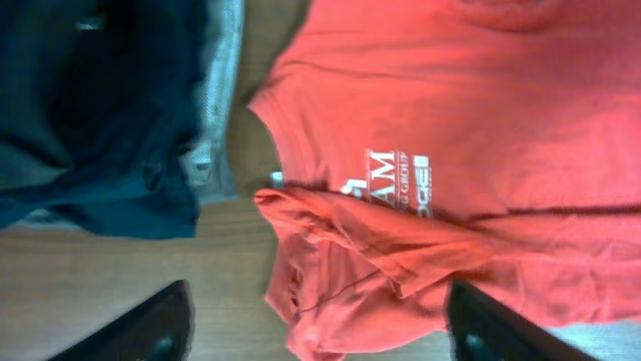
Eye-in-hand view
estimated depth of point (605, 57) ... 0.339 m
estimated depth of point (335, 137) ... 0.332 m
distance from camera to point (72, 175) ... 0.241 m
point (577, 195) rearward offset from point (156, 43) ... 0.052 m
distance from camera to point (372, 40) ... 0.341 m
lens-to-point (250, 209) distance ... 0.327 m
